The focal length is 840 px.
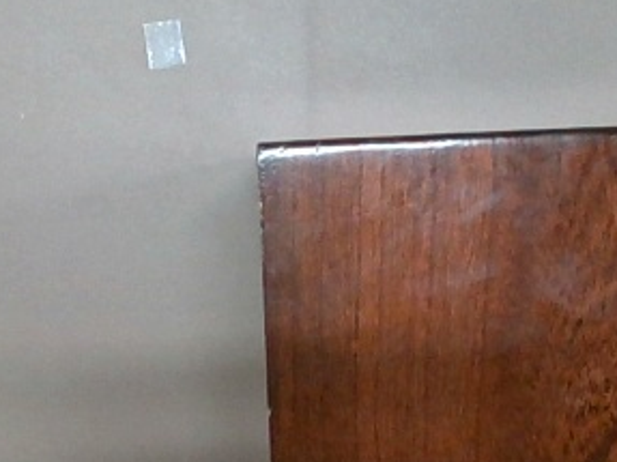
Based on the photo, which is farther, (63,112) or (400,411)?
(63,112)

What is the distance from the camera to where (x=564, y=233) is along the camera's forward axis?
35.1cm

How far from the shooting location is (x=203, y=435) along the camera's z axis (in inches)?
22.02

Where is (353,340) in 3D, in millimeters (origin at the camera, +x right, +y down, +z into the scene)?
(18, 46, 348)

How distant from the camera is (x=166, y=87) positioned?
542mm

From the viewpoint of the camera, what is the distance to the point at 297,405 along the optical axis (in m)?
0.35

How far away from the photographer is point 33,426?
551 mm

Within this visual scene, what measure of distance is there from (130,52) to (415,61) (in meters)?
0.18

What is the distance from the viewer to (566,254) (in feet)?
1.15

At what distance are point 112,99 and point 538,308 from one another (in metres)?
0.31

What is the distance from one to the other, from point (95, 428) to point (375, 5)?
336 millimetres

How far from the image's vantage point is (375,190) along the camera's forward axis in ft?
1.13

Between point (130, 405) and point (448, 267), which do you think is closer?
point (448, 267)

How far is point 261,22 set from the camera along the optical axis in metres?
0.54

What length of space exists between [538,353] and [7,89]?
37.3 centimetres

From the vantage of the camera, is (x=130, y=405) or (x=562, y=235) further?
(x=130, y=405)

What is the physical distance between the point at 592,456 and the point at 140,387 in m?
0.30

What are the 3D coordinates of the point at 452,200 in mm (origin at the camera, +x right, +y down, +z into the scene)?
(57, -12, 347)

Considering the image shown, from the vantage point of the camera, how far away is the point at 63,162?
1.776 ft

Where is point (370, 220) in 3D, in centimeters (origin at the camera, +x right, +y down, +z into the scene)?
(2.5, -0.4, 34.5)

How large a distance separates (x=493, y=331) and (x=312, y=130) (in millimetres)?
238
